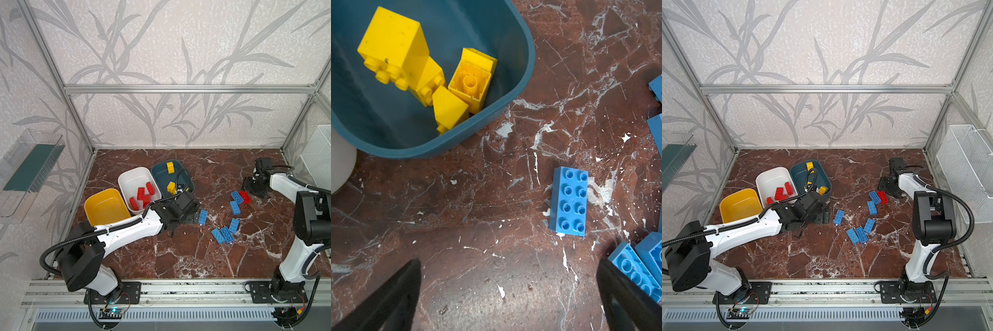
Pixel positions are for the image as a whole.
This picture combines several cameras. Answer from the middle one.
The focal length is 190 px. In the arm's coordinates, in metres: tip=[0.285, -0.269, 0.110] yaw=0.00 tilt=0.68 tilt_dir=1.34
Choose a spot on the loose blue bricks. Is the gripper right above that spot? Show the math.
Loose blue bricks: pixel (569, 200)
Spot straight below the gripper: (489, 238)
Error right in the image ≈ 0.080 m
Error up in the image ≈ 0.035 m
Image right, in the arm's axes = (cos(yaw), sin(yaw)) = (cos(0.00), sin(0.00)) = (1.000, 0.000)
Image up, in the arm's axes = (-sin(yaw), cos(yaw)) = (0.000, 1.000)
Move = error right × image right + error up × image up = 0.080 × (1.000, 0.000) + 0.035 × (0.000, 1.000) = (0.080, 0.035) m
Goal = tip + move = (0.285, -0.269) + (0.080, 0.035) = (0.365, -0.234) m
Distance to move = √(0.080² + 0.035²) = 0.087 m
Lined up (within 0.02 m)? 0.087 ≥ 0.02, so no
